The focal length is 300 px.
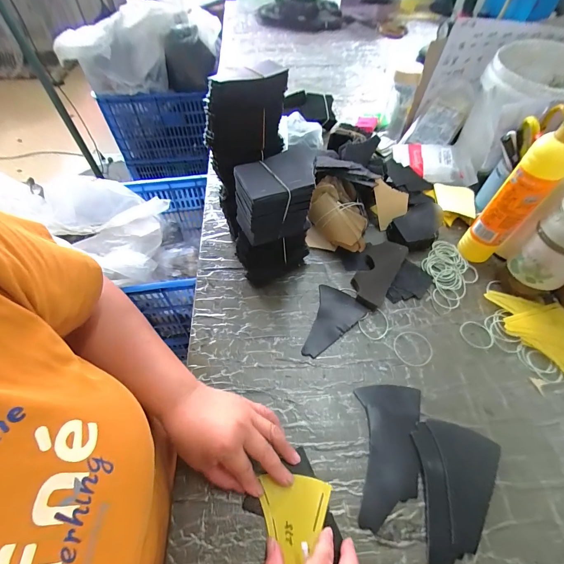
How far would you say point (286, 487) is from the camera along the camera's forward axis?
33.3 centimetres

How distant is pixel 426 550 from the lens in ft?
1.008

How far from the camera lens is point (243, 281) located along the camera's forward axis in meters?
0.494

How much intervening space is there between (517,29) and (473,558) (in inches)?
34.37

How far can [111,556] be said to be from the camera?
0.200m

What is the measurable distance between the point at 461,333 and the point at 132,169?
157.6 centimetres

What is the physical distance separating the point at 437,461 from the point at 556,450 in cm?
14.8

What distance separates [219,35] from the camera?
3.519ft

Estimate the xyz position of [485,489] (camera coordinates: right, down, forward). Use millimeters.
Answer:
(225, 229, 331)

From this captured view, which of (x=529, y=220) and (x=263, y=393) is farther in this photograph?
(x=529, y=220)

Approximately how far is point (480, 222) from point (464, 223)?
0.112 m

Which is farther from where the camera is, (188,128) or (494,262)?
(188,128)

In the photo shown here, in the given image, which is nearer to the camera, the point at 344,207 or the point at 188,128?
the point at 344,207

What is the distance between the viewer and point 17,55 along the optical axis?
3.816 feet

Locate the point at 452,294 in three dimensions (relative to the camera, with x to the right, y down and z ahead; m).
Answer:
(0.276, 0.020, 0.487)

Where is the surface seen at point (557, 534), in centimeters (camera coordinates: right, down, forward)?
(29.0, 26.6, 31.6)

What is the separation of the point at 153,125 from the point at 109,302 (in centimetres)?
121.6

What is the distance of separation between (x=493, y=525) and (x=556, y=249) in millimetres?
343

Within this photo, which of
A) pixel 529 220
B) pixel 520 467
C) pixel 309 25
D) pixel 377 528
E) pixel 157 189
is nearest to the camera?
pixel 377 528

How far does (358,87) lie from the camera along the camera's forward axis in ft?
2.884

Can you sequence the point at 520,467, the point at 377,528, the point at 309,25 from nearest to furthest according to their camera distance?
1. the point at 377,528
2. the point at 520,467
3. the point at 309,25

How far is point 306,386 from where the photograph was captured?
0.401 meters

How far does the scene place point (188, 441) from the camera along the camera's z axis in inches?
12.03
